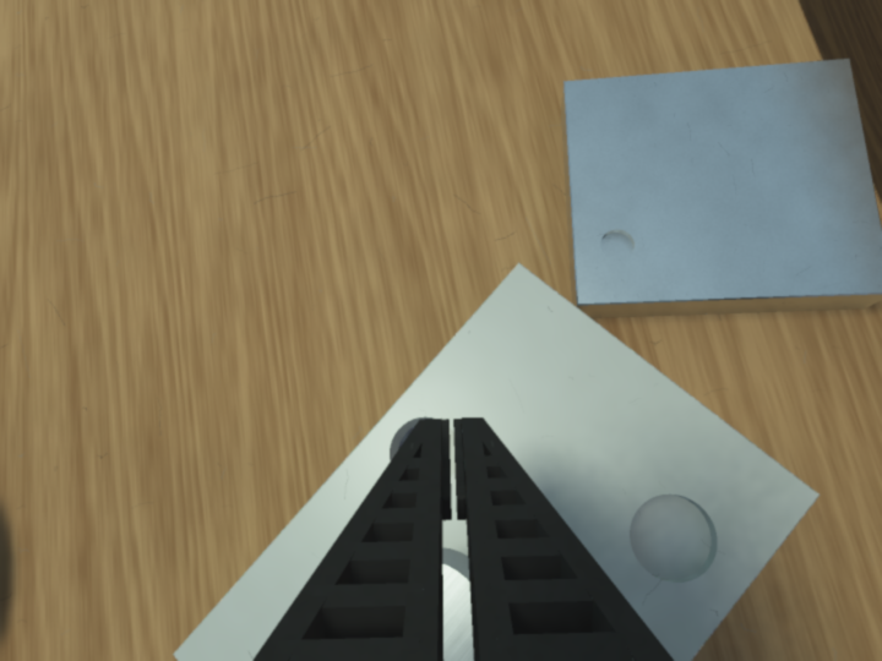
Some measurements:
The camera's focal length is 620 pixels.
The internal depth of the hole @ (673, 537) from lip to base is 0.7 cm.
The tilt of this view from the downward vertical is 16 deg.
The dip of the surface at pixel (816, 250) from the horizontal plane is 0 deg.
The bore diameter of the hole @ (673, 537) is 2.6 cm.
